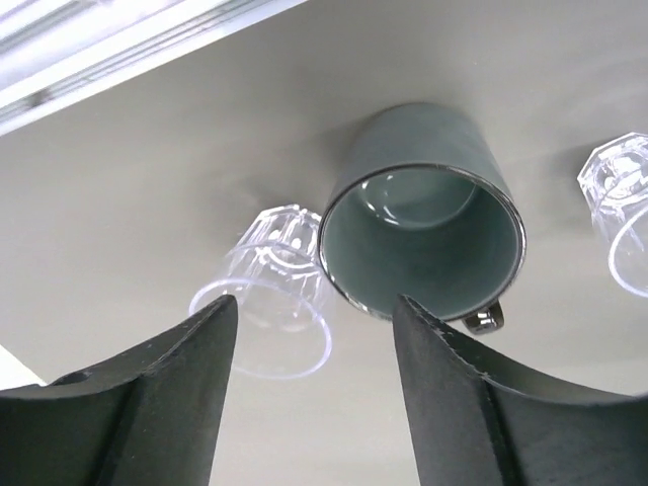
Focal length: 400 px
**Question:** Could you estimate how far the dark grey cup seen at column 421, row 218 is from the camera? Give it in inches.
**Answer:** 9.9 in

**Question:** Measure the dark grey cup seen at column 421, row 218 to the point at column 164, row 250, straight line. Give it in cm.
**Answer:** 20.6 cm

